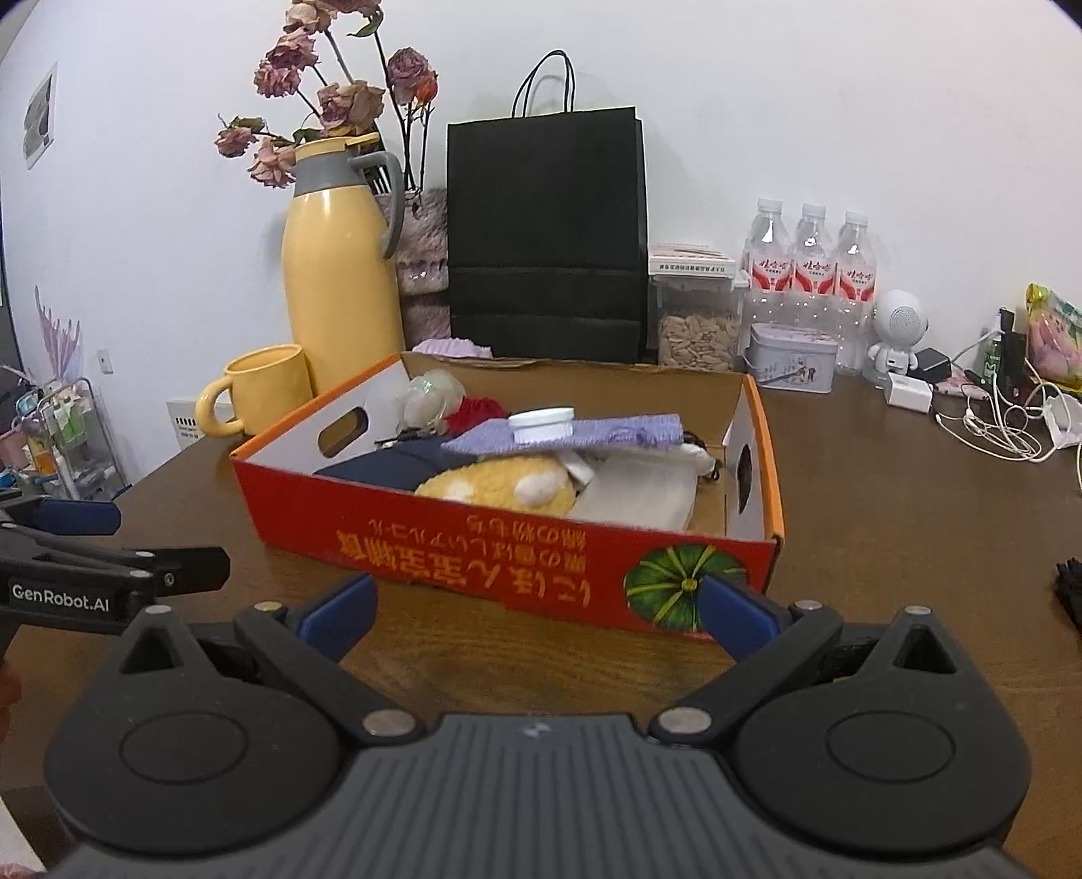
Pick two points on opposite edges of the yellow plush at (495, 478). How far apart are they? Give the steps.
True span ≈ 7.6 cm
Opposite edges: (446, 472), (573, 488)
Span in the image = √((573 − 446)² + (488 − 472)²) = 128 px
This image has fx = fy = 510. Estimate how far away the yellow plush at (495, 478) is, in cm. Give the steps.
Distance from the camera = focal length × true span ÷ span in the image = 510 × 7.6 ÷ 128 = 30.3 cm
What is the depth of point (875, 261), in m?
0.519
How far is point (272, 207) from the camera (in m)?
0.771
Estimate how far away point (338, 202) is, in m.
0.481
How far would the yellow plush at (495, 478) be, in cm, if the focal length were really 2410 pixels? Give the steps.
Distance from the camera = focal length × true span ÷ span in the image = 2410 × 7.6 ÷ 128 = 143.1 cm
